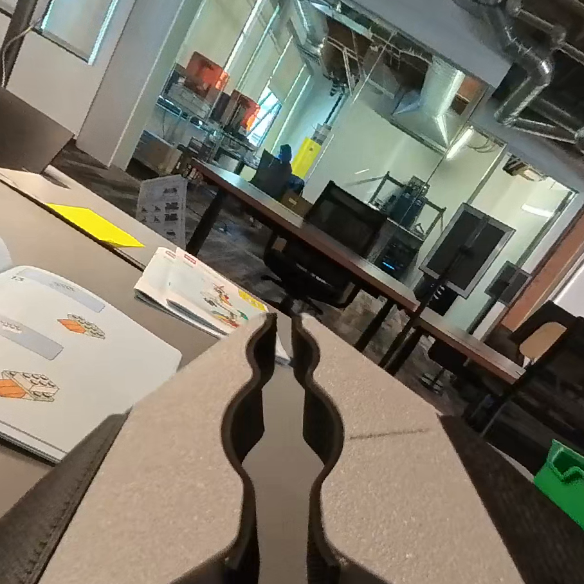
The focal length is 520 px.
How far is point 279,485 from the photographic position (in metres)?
0.283

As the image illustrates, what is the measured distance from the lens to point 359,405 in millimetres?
96

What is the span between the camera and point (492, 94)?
197.83 inches

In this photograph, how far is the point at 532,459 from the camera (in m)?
1.919

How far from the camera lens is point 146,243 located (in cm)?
60.8

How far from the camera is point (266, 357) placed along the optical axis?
12.6 centimetres
